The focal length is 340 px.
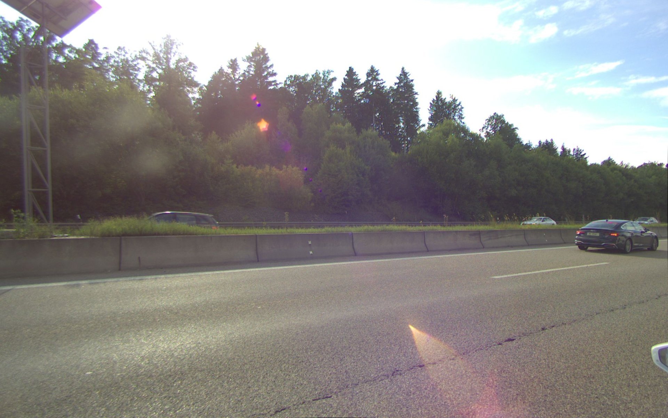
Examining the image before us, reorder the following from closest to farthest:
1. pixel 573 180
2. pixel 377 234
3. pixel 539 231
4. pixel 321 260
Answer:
pixel 321 260, pixel 377 234, pixel 539 231, pixel 573 180

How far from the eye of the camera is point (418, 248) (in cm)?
1363

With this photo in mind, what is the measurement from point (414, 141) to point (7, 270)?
154 feet

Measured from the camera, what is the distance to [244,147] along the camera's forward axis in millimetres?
53576

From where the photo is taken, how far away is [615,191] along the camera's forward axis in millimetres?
67583

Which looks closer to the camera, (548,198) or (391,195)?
(391,195)

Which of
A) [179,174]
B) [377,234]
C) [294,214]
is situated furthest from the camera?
[294,214]

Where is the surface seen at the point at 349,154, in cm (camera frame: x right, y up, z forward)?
(161, 677, 4219)

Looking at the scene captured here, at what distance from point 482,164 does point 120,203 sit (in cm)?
4602

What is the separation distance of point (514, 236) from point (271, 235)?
41.8 feet

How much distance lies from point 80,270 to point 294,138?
164 feet

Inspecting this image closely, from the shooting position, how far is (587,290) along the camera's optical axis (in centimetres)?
669

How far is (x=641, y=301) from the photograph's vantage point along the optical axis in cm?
605

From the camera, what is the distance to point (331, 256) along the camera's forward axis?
11160 mm

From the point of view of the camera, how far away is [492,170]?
4870 centimetres

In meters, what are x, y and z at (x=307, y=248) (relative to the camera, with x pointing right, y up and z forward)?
(-0.97, -1.17, 11.19)

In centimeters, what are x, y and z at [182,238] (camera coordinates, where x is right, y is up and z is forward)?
(-424, -71, 941)

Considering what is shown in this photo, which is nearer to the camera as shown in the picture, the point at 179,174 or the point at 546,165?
the point at 179,174

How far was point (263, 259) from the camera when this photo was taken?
33.2 ft

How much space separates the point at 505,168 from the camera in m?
51.2

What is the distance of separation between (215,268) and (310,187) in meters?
32.1

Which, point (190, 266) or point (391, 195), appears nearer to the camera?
point (190, 266)

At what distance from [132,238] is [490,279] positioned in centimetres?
880
